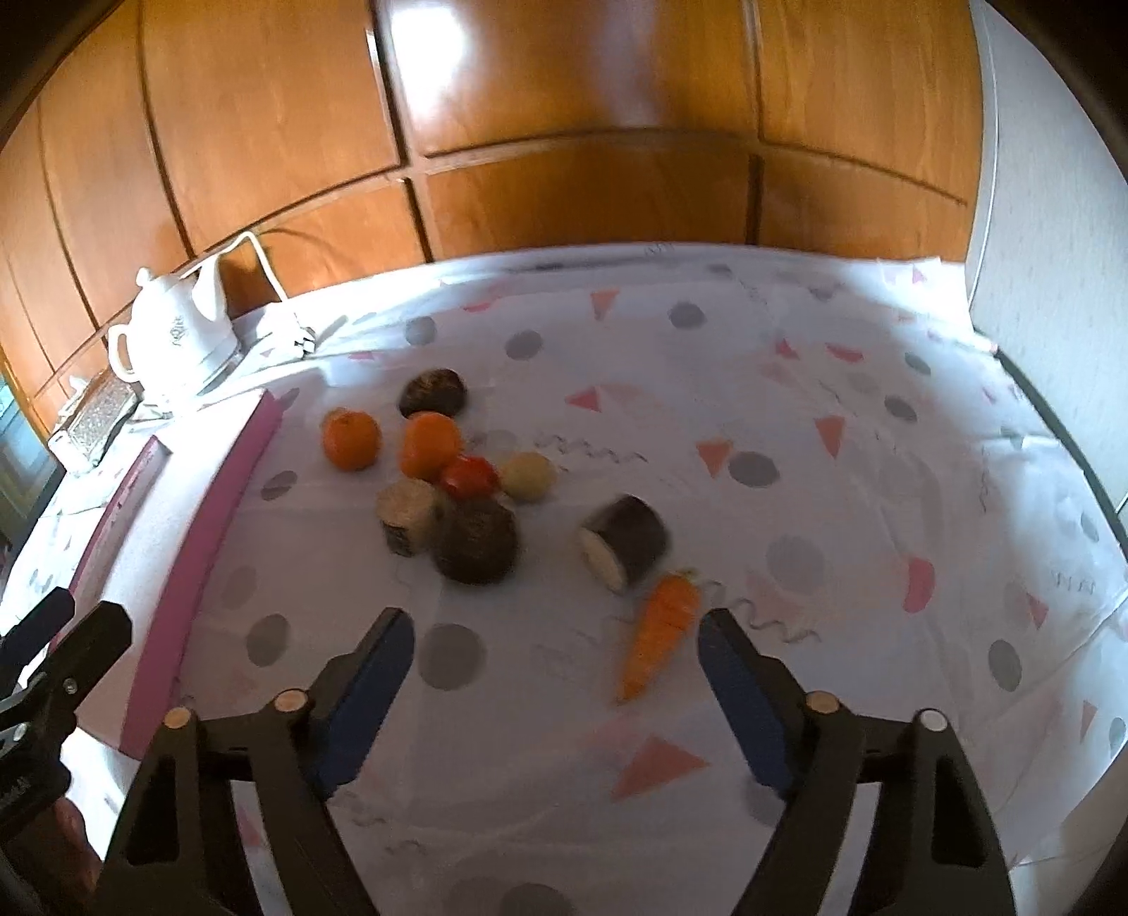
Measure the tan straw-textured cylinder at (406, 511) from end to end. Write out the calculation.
Actual span ≈ 4.0 cm
Opposite edges: (395, 553), (415, 478)
Span in the image = √((415 - 395)² + (553 - 478)²) = 78 px
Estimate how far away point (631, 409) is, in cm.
27.5
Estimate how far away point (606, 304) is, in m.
0.341
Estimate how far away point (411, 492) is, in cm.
21.2
